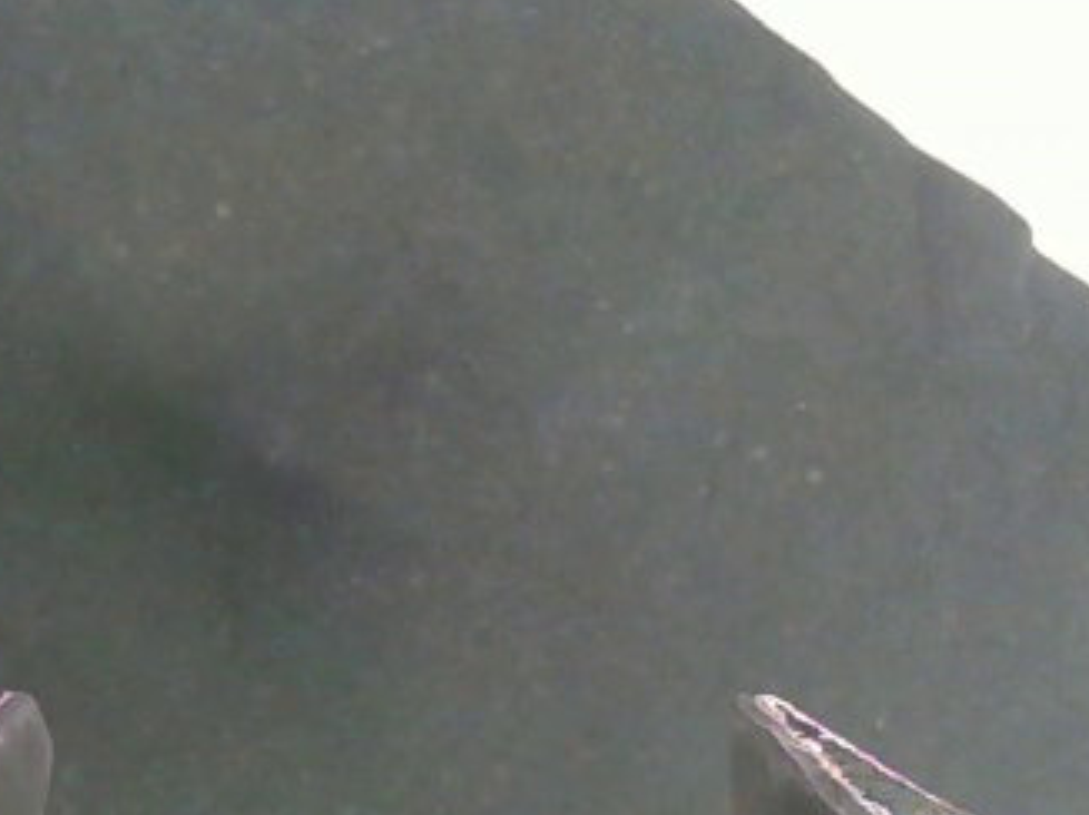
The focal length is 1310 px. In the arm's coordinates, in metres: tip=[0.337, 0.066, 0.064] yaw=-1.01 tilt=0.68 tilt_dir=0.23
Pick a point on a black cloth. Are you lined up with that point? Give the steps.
Black cloth: at (205, 262)
Spot straight below the gripper: (304, 596)
Error right in the picture ≈ -0.014 m
Error up in the picture ≈ 0.050 m
Picture right, in the arm's axes = (cos(yaw), sin(yaw)) = (cos(-1.01), sin(-1.01)) = (0.532, -0.847)
Picture up, in the arm's axes = (-sin(yaw), cos(yaw)) = (0.847, 0.532)
Move = error right × picture right + error up × picture up = -0.014 × (0.532, -0.847) + 0.050 × (0.847, 0.532) = (0.035, 0.038) m
Target = tip + move = (0.337, 0.066) + (0.035, 0.038) = (0.372, 0.104) m
Distance to move = √(0.035² + 0.038²) = 0.052 m
Lined up (within 0.02 m)? 0.052 ≥ 0.02, so no
